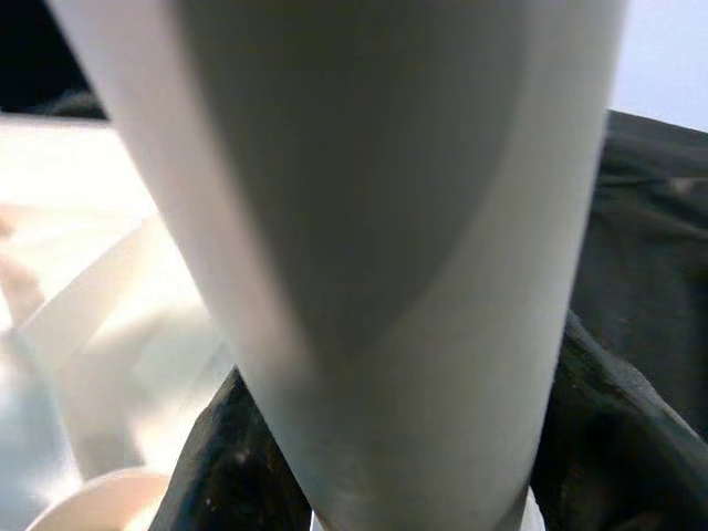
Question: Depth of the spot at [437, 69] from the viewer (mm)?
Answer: 39mm

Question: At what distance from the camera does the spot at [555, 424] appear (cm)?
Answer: 6.1cm

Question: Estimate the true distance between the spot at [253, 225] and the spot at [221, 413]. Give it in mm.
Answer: 30mm

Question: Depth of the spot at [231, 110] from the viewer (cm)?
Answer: 4.2cm

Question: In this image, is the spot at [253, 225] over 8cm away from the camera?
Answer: No

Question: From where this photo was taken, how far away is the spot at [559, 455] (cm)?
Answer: 6.1cm

